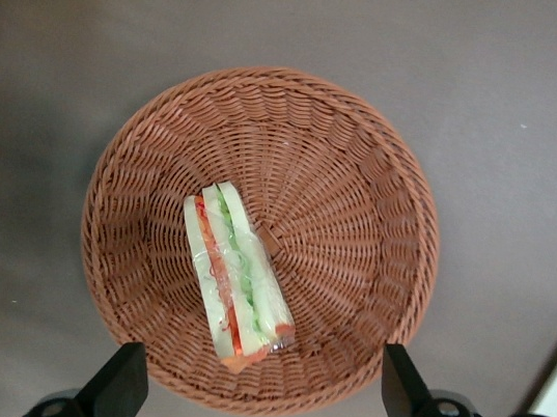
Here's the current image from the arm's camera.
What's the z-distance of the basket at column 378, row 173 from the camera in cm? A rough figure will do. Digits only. 33
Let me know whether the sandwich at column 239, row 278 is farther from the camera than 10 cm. yes
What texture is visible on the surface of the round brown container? A woven wicker texture
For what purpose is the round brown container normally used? Holding or serving items
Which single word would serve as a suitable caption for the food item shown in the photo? Sandwich
